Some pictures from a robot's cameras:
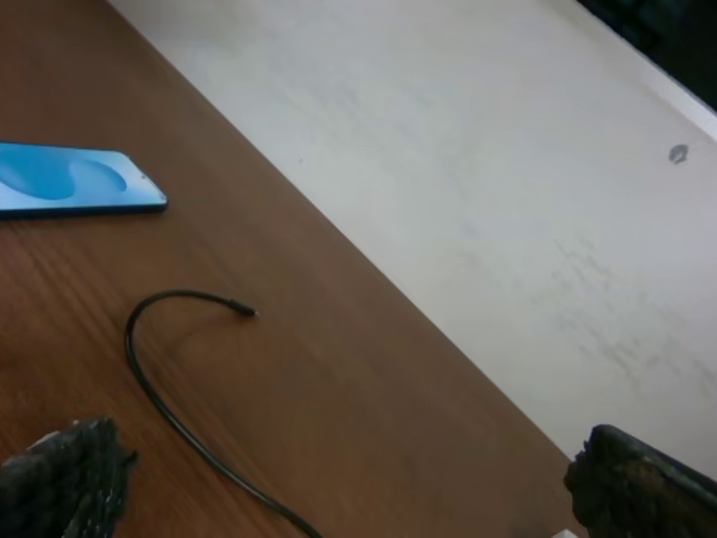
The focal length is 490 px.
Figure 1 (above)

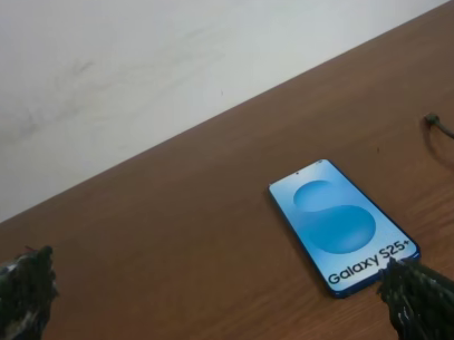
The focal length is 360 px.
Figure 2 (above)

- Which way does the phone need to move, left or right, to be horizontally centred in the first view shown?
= right
